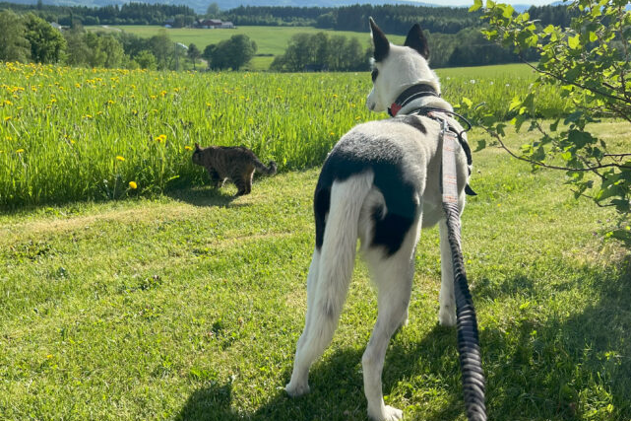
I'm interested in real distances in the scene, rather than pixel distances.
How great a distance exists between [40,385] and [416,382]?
8.27 feet

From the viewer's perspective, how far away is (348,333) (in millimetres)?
3706

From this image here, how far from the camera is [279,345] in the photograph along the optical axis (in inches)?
139

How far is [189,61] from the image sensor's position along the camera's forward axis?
219 ft

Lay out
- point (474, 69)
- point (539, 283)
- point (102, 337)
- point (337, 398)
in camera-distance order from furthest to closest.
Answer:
point (474, 69) → point (539, 283) → point (102, 337) → point (337, 398)

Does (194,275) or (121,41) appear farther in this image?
(121,41)

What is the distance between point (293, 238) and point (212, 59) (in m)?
68.6

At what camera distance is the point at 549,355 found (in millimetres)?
3273

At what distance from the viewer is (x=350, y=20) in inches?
2441

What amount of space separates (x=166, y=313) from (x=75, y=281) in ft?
4.06

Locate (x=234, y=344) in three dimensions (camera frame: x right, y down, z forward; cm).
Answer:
(-63, 103, 357)

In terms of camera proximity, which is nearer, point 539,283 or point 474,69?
point 539,283

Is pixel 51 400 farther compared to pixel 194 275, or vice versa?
pixel 194 275

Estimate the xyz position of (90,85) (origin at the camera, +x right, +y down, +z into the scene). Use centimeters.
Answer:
(-603, -334, 1182)

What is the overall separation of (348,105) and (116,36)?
73.1m

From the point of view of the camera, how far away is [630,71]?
4.01 meters

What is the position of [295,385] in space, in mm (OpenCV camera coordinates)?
(-130, 1100, 2945)

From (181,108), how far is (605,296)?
330 inches

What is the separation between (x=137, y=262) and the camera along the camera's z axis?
4978mm

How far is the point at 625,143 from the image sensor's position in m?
10.0

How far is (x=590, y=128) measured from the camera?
39.4 feet

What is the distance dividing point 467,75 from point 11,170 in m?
27.8

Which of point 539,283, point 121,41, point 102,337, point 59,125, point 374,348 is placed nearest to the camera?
point 374,348
